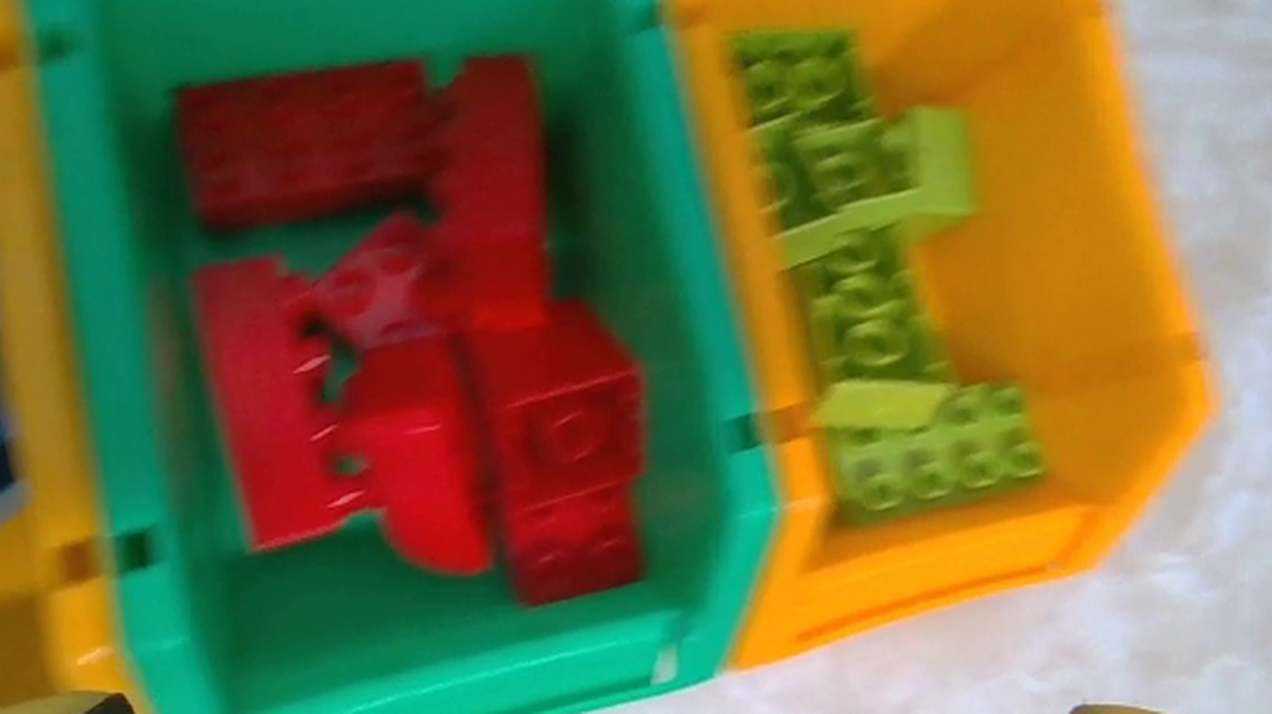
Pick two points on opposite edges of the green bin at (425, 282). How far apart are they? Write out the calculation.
Actual span ≈ 11.8 cm
Endpoints: (81, 346), (708, 231)
Span in the image = √((708 − 81)² + (346 − 231)²) = 637 px
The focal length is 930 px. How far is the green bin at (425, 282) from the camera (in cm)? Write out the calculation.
Depth = focal length × actual span ÷ span in the image = 930 × 11.8 ÷ 637 = 17.2 cm
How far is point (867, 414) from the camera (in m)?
0.237
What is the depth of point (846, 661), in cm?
27.0
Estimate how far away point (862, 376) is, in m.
0.237
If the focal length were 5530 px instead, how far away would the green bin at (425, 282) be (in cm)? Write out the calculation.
Depth = focal length × actual span ÷ span in the image = 5530 × 11.8 ÷ 637 = 102.4 cm
